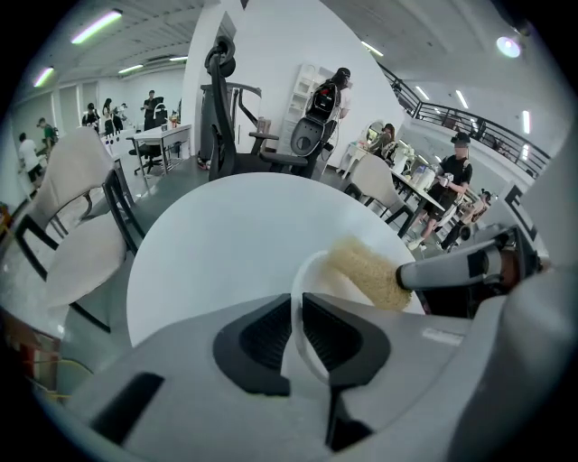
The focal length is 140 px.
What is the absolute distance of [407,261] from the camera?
0.247 metres

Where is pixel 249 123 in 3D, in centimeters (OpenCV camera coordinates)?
(-51.2, -124.4, 132.0)

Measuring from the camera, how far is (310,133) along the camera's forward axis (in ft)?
4.904

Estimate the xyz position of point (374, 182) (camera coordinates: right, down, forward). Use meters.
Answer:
(0.530, -0.308, 0.797)

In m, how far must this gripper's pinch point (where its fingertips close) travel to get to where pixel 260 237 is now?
0.108

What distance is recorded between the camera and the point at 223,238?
173 mm

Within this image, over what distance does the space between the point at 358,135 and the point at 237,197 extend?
3.208 m

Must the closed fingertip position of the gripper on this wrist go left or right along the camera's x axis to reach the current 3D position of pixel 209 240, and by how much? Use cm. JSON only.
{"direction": "left", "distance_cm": 11.9}

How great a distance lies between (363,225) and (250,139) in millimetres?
1748

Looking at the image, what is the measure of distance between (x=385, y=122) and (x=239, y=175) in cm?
362.6

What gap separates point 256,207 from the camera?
232 mm

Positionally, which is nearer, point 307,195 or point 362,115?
point 307,195

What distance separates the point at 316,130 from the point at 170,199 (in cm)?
177.8

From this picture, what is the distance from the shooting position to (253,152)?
0.988 meters

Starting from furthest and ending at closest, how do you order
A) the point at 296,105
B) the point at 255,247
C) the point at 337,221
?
the point at 296,105, the point at 337,221, the point at 255,247

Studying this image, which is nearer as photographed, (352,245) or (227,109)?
(352,245)

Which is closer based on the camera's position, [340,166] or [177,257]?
[177,257]

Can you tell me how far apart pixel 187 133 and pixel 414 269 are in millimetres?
2346

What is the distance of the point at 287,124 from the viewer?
6.047 feet

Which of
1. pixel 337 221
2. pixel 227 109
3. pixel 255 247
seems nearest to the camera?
pixel 255 247

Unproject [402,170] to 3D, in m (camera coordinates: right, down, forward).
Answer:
(1.081, -0.593, 1.086)

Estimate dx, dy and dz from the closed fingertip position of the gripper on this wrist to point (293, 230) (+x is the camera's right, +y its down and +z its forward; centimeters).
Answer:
(-0.7, -5.2, 11.1)

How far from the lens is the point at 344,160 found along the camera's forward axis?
273.3 cm

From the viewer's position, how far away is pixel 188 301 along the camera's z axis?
0.108 metres

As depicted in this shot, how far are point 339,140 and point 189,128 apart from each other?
2597 mm

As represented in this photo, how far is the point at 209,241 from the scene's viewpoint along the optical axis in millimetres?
162
